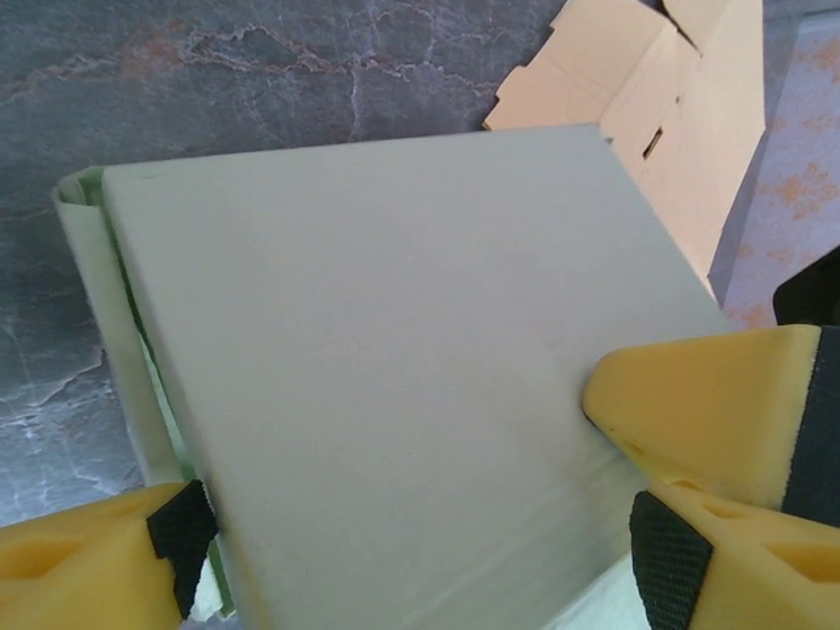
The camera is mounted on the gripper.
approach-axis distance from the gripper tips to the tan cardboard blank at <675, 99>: 8.3 in.
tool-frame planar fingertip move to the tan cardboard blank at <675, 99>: Right: 5.0 in, up: 2.3 in.
